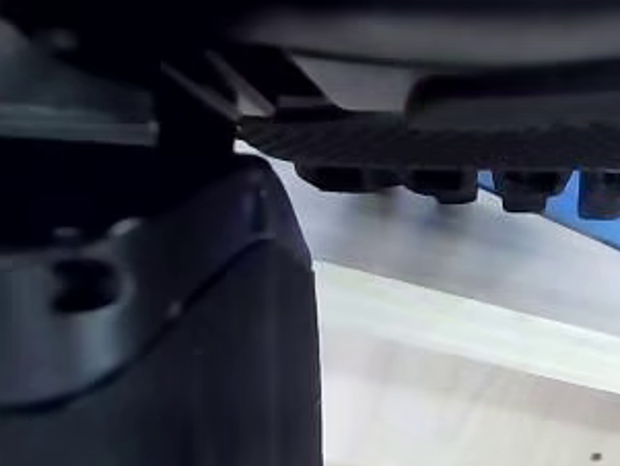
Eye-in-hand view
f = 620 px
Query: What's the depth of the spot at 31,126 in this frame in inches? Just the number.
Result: 2.3
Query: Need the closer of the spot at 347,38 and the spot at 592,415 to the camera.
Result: spot at 347,38
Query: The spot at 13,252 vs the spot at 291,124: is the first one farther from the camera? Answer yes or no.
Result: no
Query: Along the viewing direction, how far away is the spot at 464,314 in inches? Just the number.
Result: 4.8
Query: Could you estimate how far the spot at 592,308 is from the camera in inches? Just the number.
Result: 5.2
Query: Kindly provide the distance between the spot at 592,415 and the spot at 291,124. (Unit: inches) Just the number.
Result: 18.4
